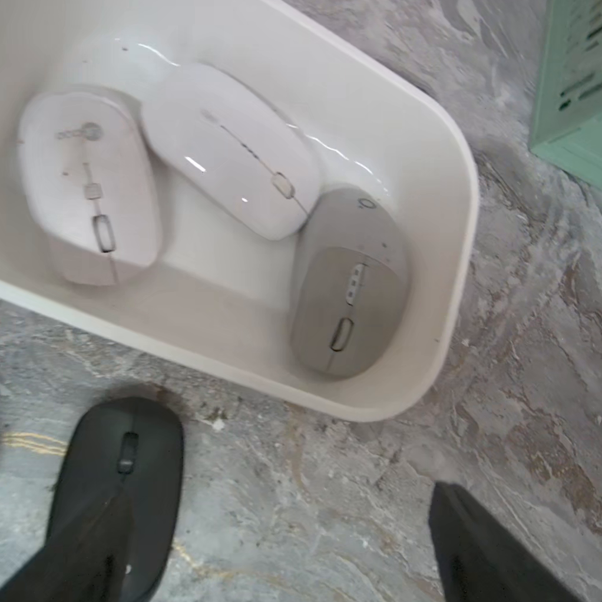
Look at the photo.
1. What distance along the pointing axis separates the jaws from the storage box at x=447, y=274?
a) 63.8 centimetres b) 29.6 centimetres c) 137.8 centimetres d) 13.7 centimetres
d
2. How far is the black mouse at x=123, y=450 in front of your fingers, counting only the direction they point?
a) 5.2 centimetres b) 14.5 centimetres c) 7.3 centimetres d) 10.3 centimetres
c
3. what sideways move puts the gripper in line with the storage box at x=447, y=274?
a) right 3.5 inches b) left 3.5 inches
a
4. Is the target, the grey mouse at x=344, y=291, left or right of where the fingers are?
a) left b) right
b
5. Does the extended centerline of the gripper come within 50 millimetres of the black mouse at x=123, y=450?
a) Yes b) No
b
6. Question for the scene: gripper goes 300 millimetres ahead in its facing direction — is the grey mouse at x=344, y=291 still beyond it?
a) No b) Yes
a
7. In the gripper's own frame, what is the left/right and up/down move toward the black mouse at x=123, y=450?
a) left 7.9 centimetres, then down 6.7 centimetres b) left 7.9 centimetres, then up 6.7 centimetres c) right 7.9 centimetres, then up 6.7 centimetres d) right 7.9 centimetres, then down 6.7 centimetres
a
